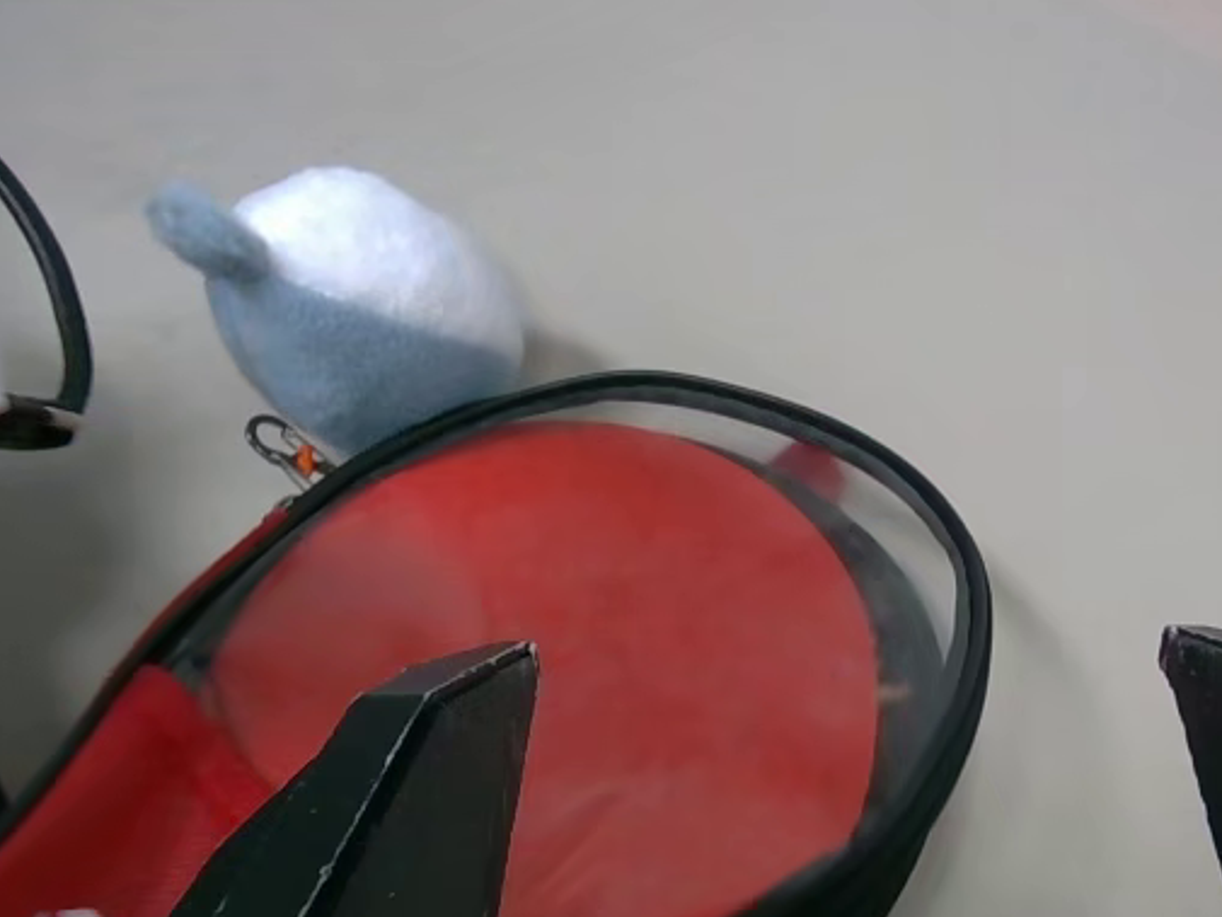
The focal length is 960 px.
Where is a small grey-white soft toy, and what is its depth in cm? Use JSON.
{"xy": [366, 296], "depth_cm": 23.3}
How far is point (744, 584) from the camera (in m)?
0.224
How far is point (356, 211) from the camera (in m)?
0.237
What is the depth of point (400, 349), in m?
0.239
